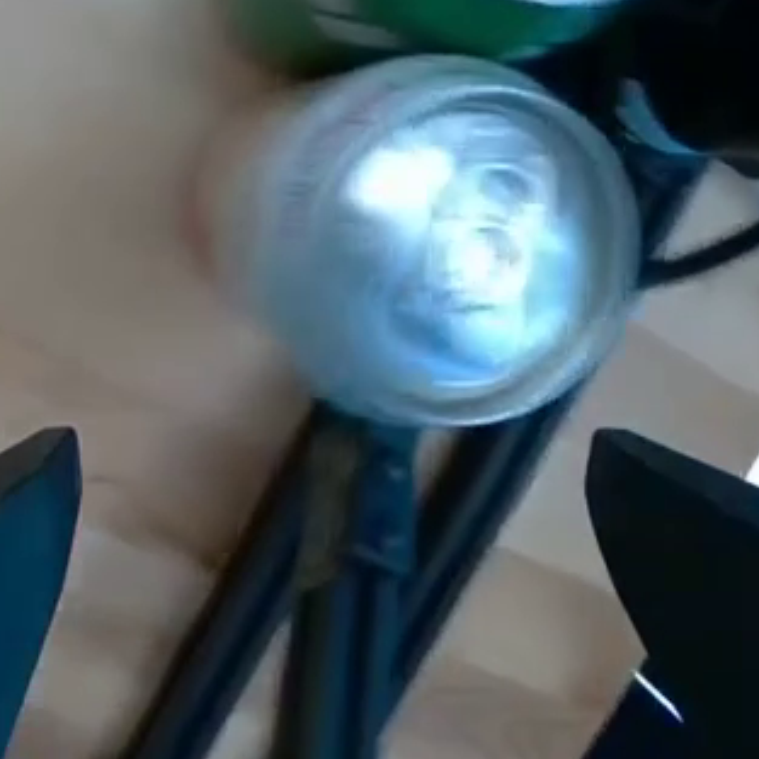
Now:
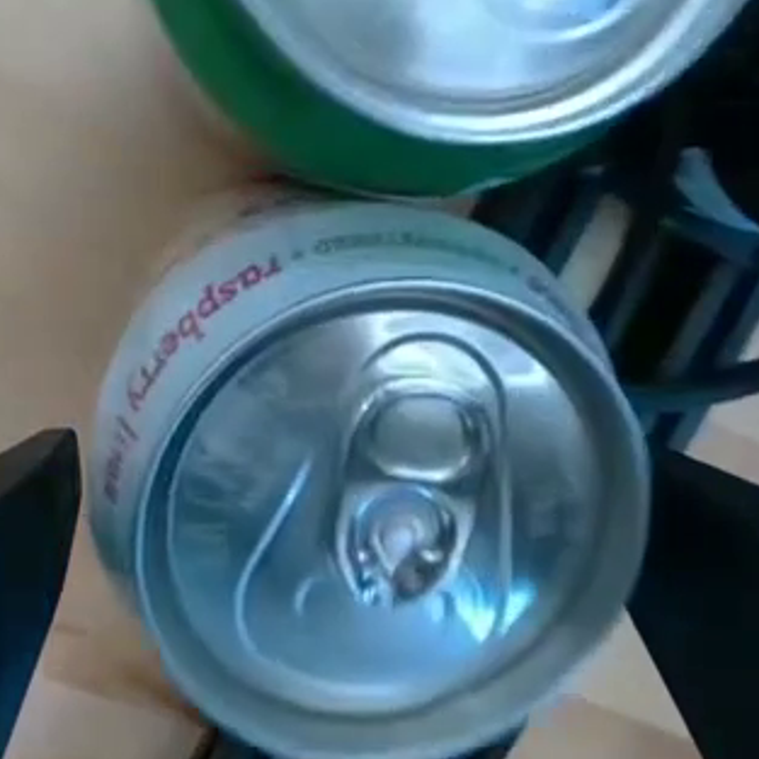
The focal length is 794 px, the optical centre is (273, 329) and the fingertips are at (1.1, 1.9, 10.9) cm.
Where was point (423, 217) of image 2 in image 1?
[485, 63]
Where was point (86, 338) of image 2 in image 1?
[137, 222]
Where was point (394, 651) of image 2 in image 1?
[466, 357]
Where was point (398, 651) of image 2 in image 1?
[469, 357]
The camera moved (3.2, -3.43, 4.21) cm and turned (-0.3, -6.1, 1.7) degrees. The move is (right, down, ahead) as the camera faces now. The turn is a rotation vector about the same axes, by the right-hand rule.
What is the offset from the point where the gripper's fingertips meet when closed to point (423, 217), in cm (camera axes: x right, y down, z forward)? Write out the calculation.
Same point in image 1: (485, 63)
Lens distortion: small
With the camera's turn undone = (485, 63) rotated by (0.3, 6.1, -1.7) degrees = (571, 41)
Shift in y = 41 - 217 = -176 px
Pixels from centre = 41 - 329 = -288 px
Depth = (focal length * move down - pixels from centre * move ahead) / shift = (794 * (-3.43) - (-288) * 4.21) / (-176) = (-2723.42 - (-1212.48)) / (-176) = -1510.94 / (-176) = 8.6 cm
Right of the camera = (x - centre x) * depth / focal length = (423 - 273) * 8.6 / 794 = 1.6 cm
Down from the camera = (y - centre y) * depth / focal length = (217 - 329) * 8.6 / 794 = -1.2 cm
From the fingertips = (right, down, depth) - fingertips = (1.6, -1.2, 8.6) - (1.1, 1.9, 10.9) = (0.5, -3.1, -2.3) cm
If I closed now, would that point be between the fingertips? no
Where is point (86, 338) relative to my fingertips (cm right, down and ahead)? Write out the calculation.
Same point in image 1: (137, 222)
Lens distortion: small
With the camera's turn undone = (137, 222) rotated by (0.3, 6.1, -1.7) degrees = (220, 222)
Shift in x = 220 - 86 = 134 px
Pixels from centre = 220 - 273 = -53 px
Depth = (focal length * move right - pixels from centre * move ahead) / shift = (794 * 3.2 - (-53) * 4.21) / 134 = (2540.8 - (-223.13)) / 134 = 2763.93 / 134 = 20.6 cm
Right of the camera = (x - centre x) * depth / focal length = (86 - 273) * 20.6 / 794 = -4.9 cm
Down from the camera = (y - centre y) * depth / focal length = (338 - 329) * 20.6 / 794 = 0.2 cm
From the fingertips = (right, down, depth) - fingertips = (-4.9, 0.2, 20.6) - (1.1, 1.9, 10.9) = (-6.0, -1.7, 9.7) cm
If I closed now, would that point be between the fingertips? no
